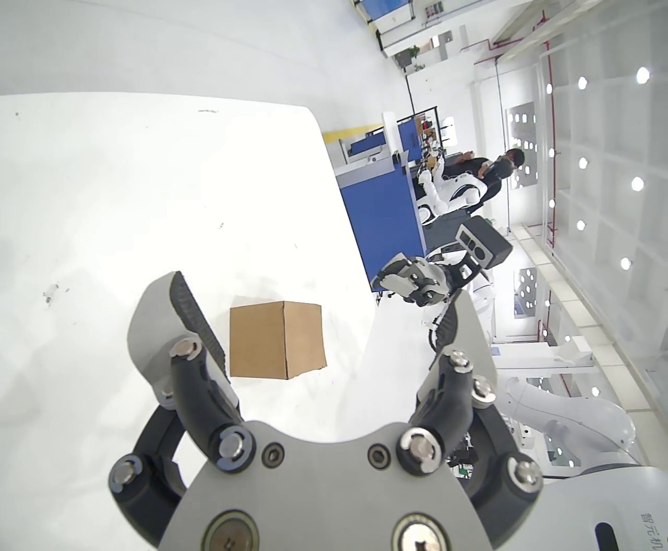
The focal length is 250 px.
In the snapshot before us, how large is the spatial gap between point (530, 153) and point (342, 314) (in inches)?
295.63

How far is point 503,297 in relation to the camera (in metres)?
6.00

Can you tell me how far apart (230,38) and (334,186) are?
5.069ft

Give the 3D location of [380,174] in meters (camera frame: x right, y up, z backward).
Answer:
(0.245, 0.479, -1.104)

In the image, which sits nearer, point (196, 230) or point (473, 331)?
point (473, 331)

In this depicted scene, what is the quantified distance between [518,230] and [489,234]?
25.482 feet

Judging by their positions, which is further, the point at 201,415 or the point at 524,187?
the point at 524,187

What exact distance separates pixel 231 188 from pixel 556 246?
817.5cm

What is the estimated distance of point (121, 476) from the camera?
62 mm

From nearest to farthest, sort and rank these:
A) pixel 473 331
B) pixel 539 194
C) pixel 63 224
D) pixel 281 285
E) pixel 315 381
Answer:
pixel 473 331 → pixel 63 224 → pixel 281 285 → pixel 315 381 → pixel 539 194

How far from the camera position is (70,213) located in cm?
17.5

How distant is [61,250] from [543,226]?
8.33 metres

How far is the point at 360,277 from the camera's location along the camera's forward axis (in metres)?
0.72

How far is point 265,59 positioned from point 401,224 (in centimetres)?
160.5

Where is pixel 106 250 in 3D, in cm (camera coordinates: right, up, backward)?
(-17.7, 2.6, -19.4)

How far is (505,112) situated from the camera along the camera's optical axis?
533.1 cm

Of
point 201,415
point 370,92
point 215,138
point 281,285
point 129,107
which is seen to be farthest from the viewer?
point 370,92

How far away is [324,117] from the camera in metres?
2.49

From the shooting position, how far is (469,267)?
0.36 metres

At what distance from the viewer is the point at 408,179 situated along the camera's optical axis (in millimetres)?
1097

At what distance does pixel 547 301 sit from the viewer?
565.5cm

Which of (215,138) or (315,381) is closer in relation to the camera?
(215,138)

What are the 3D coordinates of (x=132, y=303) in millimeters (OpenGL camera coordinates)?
(-164, -18, -206)
